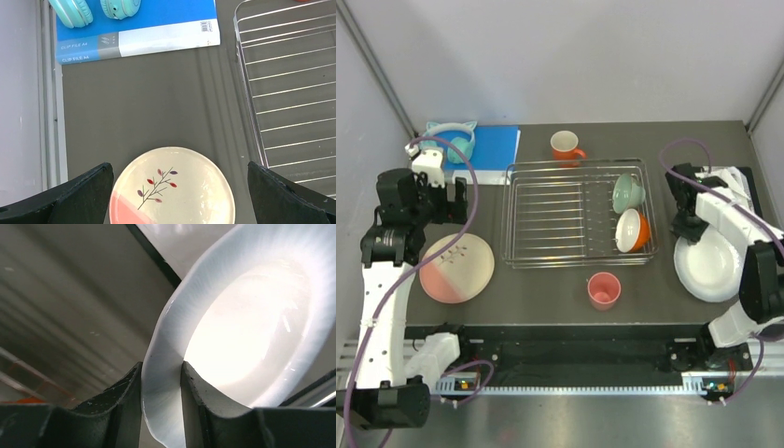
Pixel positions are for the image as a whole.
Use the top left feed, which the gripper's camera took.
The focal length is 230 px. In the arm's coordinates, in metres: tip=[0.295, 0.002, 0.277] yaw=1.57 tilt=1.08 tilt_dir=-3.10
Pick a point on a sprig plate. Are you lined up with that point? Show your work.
Sprig plate: at (173, 209)
Going straight down, the gripper lands at: (193, 180)
Offset right in the image ≈ -0.035 m
Offset up in the image ≈ -0.048 m
Image right, in the arm's axes = (cos(yaw), sin(yaw)) = (cos(1.57), sin(1.57)) = (0.001, 1.000)
Image up, in the arm's axes = (-sin(yaw), cos(yaw)) = (-1.000, 0.001)
Move = offset right * image right + offset up * image up = -0.035 * (0.001, 1.000) + (-0.048) * (-1.000, 0.001) = (0.048, -0.035) m
Target = tip + move = (0.295, 0.002) + (0.048, -0.035) = (0.343, -0.033) m
Distance to move = sqrt(0.048^2 + (-0.035)^2) = 0.059 m
Lined up (within 0.02 m)? 0.059 >= 0.02, so no
